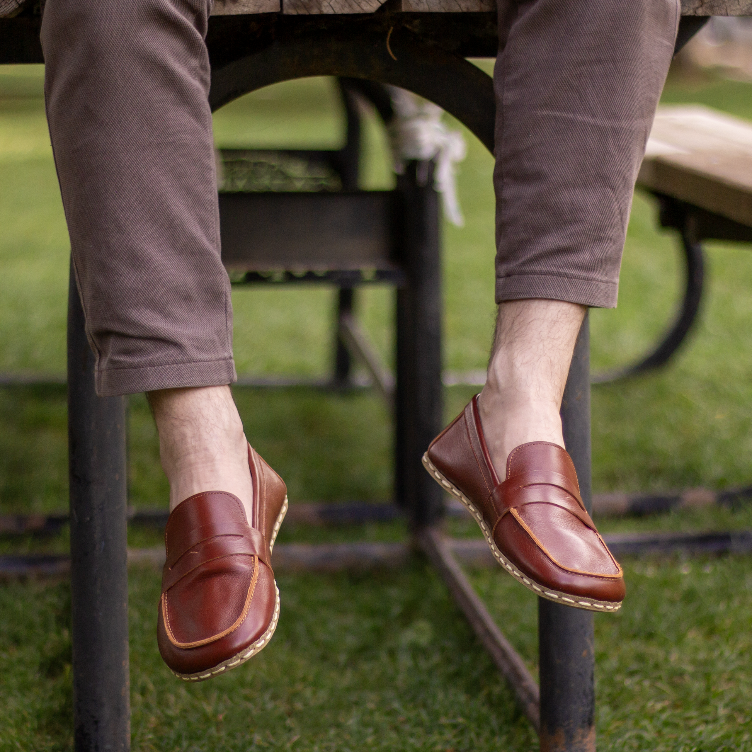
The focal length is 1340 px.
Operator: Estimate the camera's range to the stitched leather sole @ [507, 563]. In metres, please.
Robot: Its depth is about 1.37 metres.
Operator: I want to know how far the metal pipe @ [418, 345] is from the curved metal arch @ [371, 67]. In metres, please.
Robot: I'd say 0.72 metres.
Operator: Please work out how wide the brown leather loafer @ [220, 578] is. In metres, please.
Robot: Looks like 0.12 metres.
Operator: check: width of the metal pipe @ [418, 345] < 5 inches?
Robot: yes
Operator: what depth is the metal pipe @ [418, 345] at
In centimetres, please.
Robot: Roughly 217 centimetres.
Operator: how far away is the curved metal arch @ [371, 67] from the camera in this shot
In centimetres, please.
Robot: About 152 centimetres.
